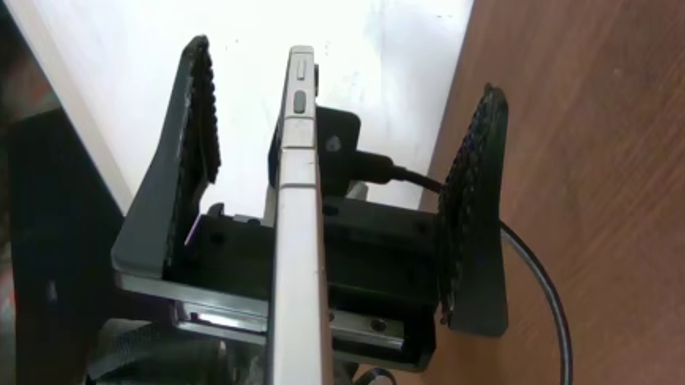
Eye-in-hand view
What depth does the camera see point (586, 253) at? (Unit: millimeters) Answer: Around 447 mm.
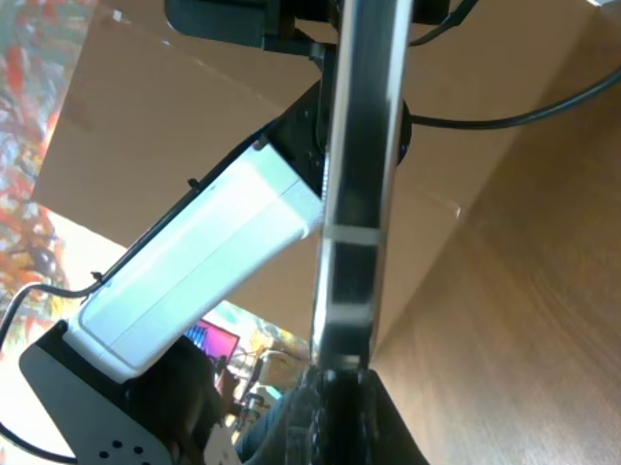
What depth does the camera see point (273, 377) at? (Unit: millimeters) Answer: Around 1994 mm.
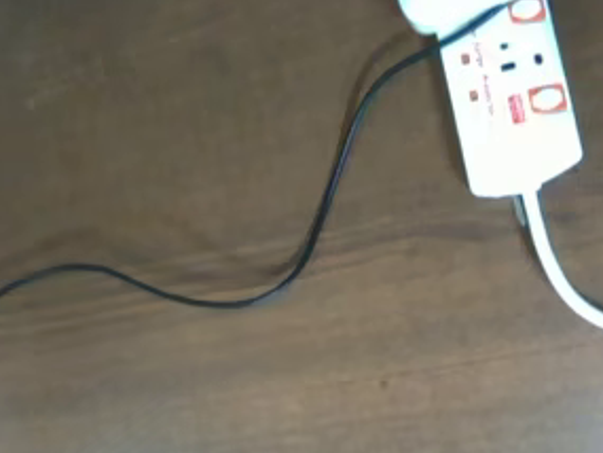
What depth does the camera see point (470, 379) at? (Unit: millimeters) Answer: Around 426 mm.
